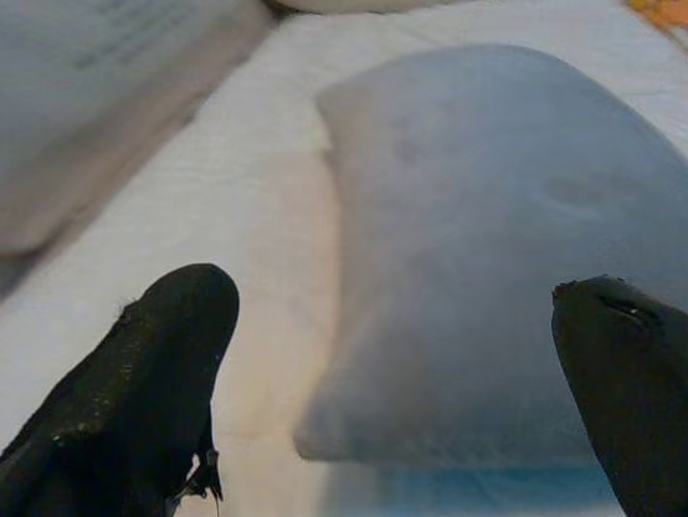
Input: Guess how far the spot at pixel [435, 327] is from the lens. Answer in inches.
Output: About 9.1 in.
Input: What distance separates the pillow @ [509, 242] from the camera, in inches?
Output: About 9.6 in.
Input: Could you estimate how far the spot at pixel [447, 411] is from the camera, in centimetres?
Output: About 22.4 cm.
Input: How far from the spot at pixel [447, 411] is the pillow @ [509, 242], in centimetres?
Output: About 8.5 cm.
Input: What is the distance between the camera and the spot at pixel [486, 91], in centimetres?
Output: About 33.8 cm.
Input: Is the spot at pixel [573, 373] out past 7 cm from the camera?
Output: Yes.
